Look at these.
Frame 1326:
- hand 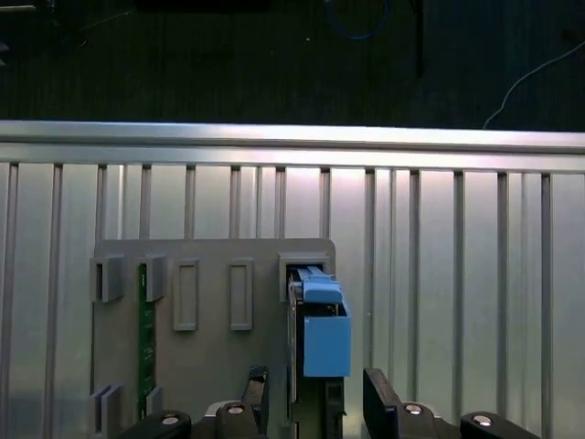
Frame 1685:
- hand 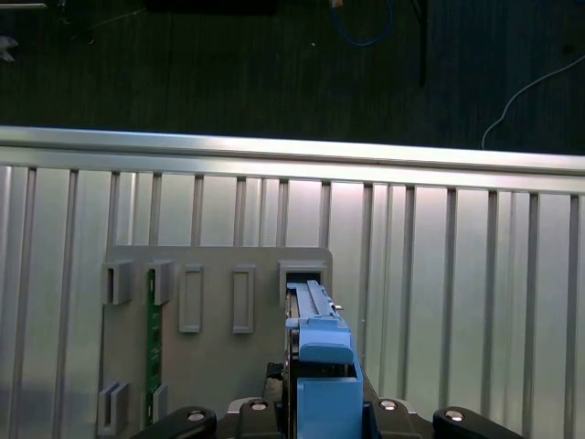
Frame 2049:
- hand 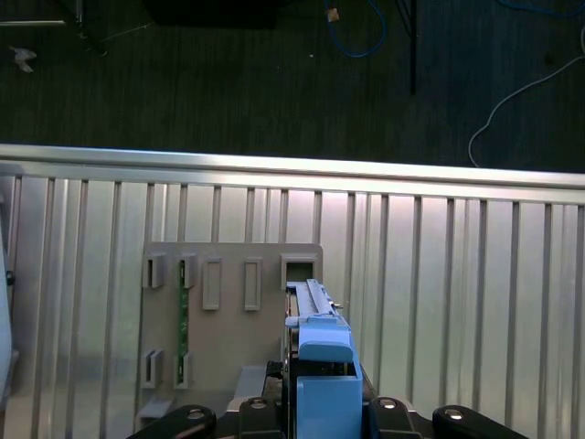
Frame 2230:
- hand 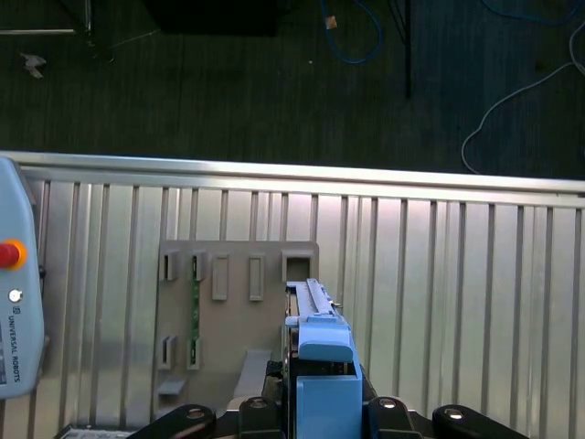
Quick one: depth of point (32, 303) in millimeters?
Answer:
About 431 mm.
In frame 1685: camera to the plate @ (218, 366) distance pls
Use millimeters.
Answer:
I'd estimate 325 mm.
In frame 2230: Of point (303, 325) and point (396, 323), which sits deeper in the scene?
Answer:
Point (396, 323), by depth.
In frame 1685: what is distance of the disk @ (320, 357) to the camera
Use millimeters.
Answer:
117 mm from the camera.
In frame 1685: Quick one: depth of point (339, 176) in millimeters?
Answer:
340 mm or so.
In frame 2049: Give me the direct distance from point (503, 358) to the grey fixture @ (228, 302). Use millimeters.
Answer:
Roughly 332 mm.
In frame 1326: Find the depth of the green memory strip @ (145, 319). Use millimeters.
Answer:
I'd estimate 290 mm.
